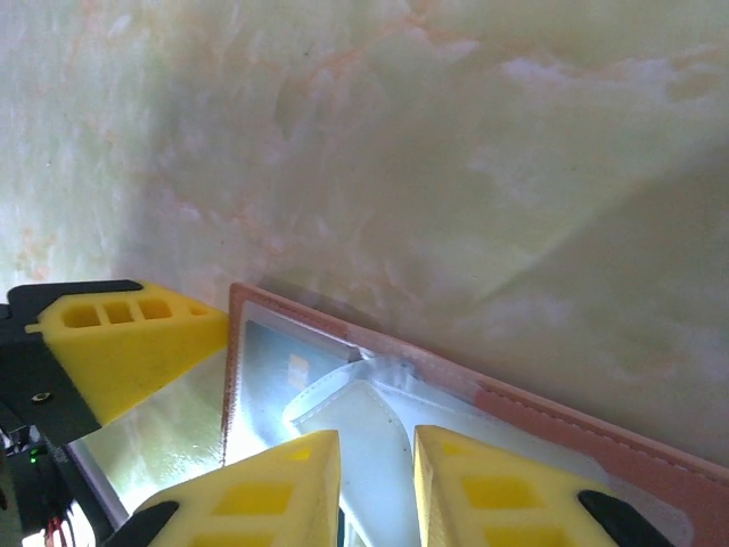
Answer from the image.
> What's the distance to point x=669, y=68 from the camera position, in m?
Around 0.082 meters.
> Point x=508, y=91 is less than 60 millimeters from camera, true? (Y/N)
N.
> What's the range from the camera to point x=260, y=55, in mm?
Around 160 millimeters.
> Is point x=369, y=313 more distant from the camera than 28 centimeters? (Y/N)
N.
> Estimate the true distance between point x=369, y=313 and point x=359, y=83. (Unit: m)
Around 0.068 meters.
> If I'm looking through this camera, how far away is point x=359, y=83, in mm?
Around 131 millimeters.
